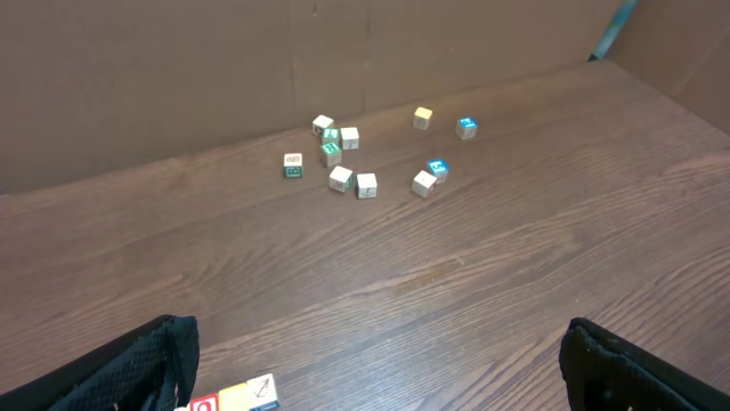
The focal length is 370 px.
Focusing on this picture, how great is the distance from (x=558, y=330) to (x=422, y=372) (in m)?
0.201

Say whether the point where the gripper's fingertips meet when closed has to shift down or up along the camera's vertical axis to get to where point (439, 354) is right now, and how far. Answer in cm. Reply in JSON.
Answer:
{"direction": "down", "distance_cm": 15.7}

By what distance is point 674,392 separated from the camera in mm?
60

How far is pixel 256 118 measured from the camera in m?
0.695

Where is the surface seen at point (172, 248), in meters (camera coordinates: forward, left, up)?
(0.554, 0.291, -0.063)

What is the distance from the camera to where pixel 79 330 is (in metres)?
0.471

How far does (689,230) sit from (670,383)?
2.482ft

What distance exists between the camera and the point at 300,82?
0.675 m

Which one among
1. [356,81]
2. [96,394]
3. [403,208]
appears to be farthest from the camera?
[356,81]

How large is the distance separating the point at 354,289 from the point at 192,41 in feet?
1.445

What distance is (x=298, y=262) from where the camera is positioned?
0.552m

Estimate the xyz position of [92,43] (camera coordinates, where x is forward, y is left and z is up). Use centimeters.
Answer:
(50.6, 37.8, 22.4)

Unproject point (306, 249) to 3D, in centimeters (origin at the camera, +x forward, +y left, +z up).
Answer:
(56.6, 9.2, -6.6)

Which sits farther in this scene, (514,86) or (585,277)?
(514,86)

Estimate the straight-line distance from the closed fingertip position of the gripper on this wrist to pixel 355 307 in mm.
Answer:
429

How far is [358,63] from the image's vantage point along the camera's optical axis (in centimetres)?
69.2

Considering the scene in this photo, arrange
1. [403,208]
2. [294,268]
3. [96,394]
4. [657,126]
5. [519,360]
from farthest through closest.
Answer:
[657,126] → [403,208] → [294,268] → [519,360] → [96,394]

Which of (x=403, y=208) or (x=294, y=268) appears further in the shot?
(x=403, y=208)

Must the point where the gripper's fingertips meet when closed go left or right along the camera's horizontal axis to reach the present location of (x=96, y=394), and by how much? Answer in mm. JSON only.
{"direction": "left", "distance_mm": 47}

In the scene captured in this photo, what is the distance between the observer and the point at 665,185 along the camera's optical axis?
69.4 cm

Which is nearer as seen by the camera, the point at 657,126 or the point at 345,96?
the point at 345,96

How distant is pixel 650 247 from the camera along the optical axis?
23.67 inches

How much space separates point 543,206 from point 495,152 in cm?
14.5

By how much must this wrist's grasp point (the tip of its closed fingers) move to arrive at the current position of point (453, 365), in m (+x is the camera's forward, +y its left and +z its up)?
(0.371, -0.111, -0.168)

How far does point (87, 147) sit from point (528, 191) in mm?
765

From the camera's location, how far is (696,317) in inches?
20.70

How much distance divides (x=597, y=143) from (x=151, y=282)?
0.856 metres
